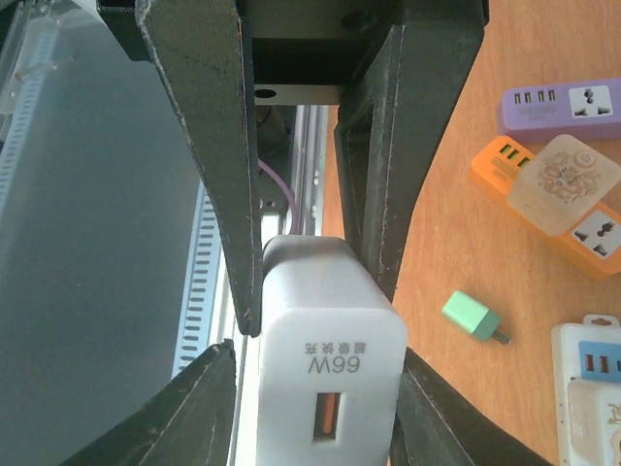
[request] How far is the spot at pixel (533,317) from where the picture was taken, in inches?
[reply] 14.0 in
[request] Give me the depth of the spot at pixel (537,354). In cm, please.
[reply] 34.5 cm
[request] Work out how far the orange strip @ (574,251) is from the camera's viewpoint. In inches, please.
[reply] 13.3 in
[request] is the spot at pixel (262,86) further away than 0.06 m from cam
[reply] yes
